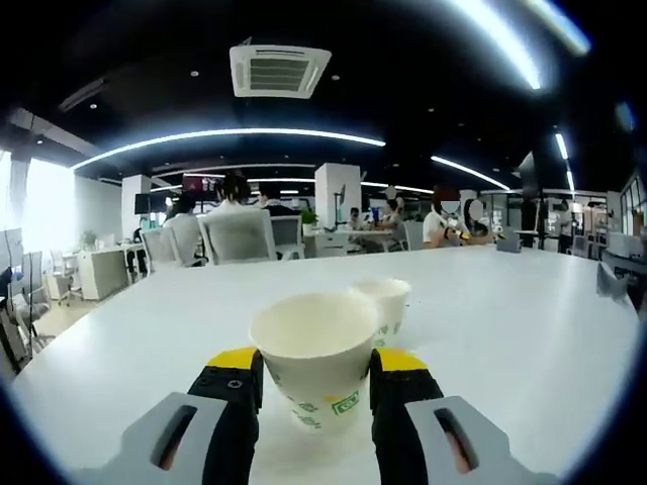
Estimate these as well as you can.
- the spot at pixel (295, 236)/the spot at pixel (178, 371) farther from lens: the spot at pixel (295, 236)
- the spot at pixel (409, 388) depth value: 6.9 cm
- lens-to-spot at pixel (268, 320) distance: 12.0 cm
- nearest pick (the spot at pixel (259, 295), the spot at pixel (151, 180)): the spot at pixel (259, 295)
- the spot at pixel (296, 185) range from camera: 611.6 cm
